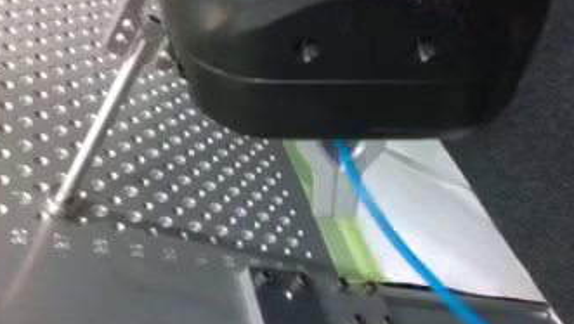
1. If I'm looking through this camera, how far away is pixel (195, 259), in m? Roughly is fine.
roughly 0.31 m
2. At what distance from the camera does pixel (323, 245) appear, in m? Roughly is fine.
roughly 0.40 m
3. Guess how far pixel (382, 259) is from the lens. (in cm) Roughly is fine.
roughly 44 cm
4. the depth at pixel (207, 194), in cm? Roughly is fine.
roughly 36 cm
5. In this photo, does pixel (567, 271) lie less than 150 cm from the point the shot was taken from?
yes
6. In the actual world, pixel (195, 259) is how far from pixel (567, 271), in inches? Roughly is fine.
roughly 18 in
